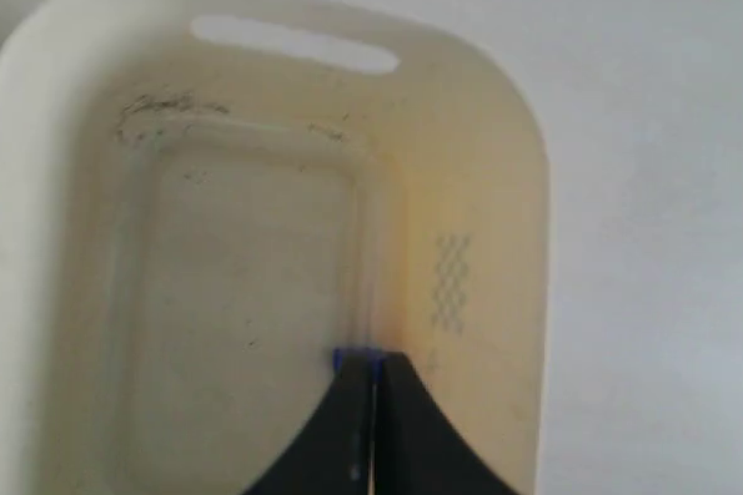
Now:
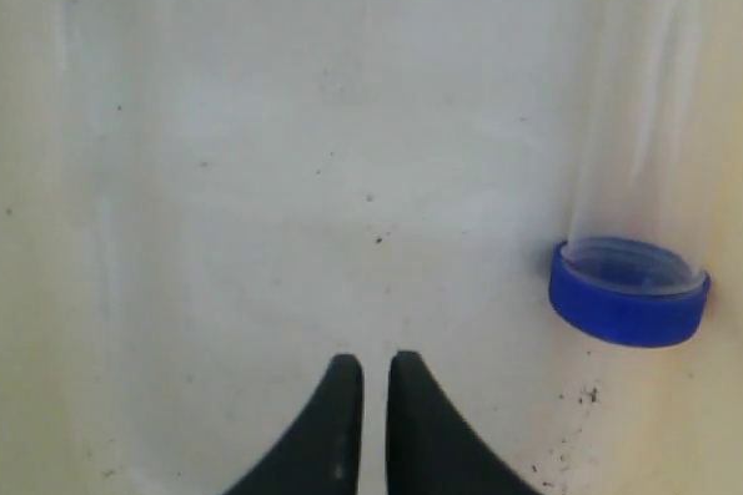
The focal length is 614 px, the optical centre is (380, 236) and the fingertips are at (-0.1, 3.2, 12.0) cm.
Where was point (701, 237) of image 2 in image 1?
[391, 336]
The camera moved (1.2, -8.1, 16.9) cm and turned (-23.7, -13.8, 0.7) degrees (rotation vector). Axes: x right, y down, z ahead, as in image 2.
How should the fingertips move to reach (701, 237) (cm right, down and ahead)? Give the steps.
Same point in image 1: (391, 336)
Lens distortion: small
Corrected for the turn = (391, 336) rotated by (23.7, 13.8, -0.7) degrees = (546, 74)
Shift in y = 74 - 237 = -163 px
Pixels from centre = 74 - 236 = -162 px
Depth = (focal length * move down - pixels from centre * move ahead) / shift = (614 * (-8.1) - (-162) * 16.9) / (-163) = (-4973.4 - (-2737.8)) / (-163) = -2235.6 / (-163) = 13.7 cm
Right of the camera = (x - centre x) * depth / focal length = (701 - 380) * 13.7 / 614 = 7.2 cm
Down from the camera = (y - centre y) * depth / focal length = (237 - 236) * 13.7 / 614 = 0.0 cm
Offset = (right, down, depth) - fingertips = (7.2, 0.0, 13.7) - (-0.1, 3.2, 12.0) = (7.3, -3.2, 1.7) cm
Between the fingers? no
